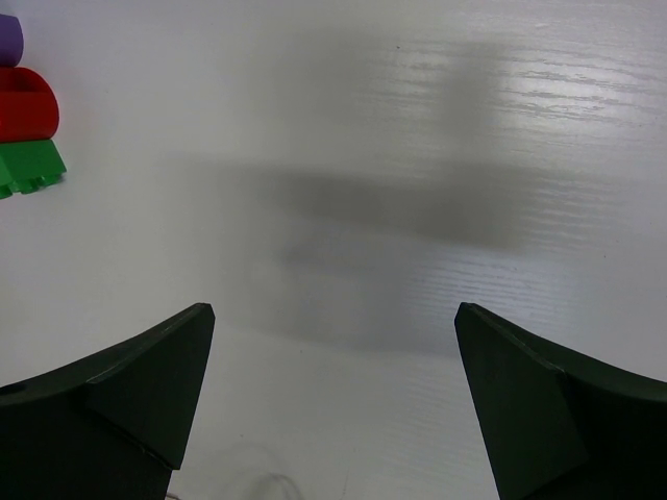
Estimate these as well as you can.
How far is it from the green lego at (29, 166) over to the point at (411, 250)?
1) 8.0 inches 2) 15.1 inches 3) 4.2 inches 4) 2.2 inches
1
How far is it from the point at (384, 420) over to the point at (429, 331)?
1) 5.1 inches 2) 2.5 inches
2
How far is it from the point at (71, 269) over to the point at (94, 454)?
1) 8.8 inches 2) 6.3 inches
1
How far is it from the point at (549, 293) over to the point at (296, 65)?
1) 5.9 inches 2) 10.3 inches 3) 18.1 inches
1
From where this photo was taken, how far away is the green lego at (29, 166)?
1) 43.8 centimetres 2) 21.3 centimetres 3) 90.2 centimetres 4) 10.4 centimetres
2
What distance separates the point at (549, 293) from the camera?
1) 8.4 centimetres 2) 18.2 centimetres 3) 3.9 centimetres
2
